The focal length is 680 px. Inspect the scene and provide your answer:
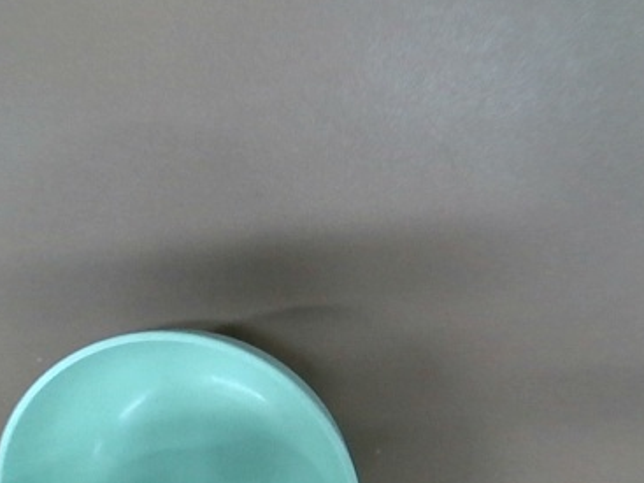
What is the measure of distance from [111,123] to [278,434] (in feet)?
0.461

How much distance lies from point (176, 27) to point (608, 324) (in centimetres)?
20.0

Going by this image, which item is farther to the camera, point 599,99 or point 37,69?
point 37,69

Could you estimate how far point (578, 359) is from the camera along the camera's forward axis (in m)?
0.260

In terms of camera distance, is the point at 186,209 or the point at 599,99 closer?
the point at 599,99

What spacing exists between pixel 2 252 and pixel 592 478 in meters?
0.258

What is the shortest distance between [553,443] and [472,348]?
1.99 inches

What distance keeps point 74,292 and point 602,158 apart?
0.215 metres

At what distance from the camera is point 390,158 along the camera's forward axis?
26.1cm

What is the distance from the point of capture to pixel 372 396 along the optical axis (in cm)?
27.2

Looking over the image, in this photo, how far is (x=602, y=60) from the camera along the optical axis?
0.812ft

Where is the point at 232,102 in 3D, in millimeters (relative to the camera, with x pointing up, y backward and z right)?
(53, -266, -34)

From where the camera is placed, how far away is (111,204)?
27.6cm

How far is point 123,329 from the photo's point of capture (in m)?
0.281

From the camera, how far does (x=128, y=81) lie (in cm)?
27.0

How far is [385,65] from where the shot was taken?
0.257m

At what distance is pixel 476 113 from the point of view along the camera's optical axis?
25.5 centimetres

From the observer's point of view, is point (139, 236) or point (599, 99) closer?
point (599, 99)

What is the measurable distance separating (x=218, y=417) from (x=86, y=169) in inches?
4.45

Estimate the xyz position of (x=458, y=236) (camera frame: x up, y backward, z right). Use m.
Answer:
(0.002, -0.260, 0.052)

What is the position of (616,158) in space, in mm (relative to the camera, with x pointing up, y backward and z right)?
(30, -250, 109)
